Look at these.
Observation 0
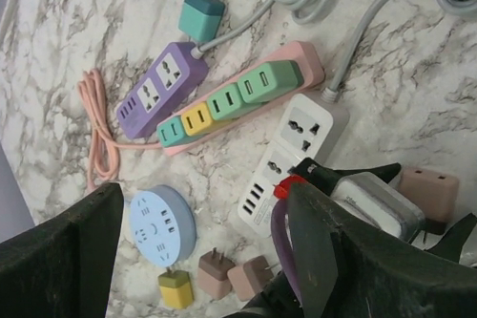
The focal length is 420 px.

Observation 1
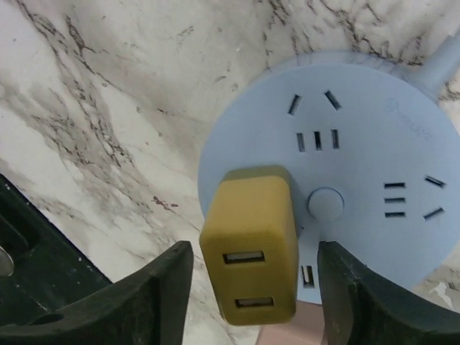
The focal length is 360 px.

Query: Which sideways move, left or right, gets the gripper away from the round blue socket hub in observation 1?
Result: Left.
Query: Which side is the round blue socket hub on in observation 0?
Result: Left.
